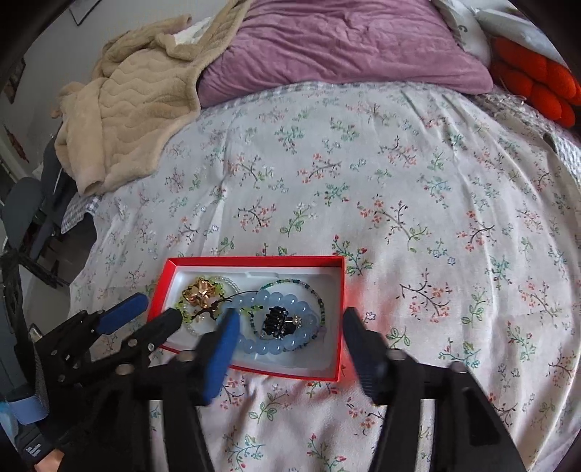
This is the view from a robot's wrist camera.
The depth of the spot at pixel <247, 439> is 0.154 meters.
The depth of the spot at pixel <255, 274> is 0.197 meters.
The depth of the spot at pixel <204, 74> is 0.422 meters.
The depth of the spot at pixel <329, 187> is 0.267 meters.
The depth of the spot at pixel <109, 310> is 0.141 meters.
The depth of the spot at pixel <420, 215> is 0.217 meters.
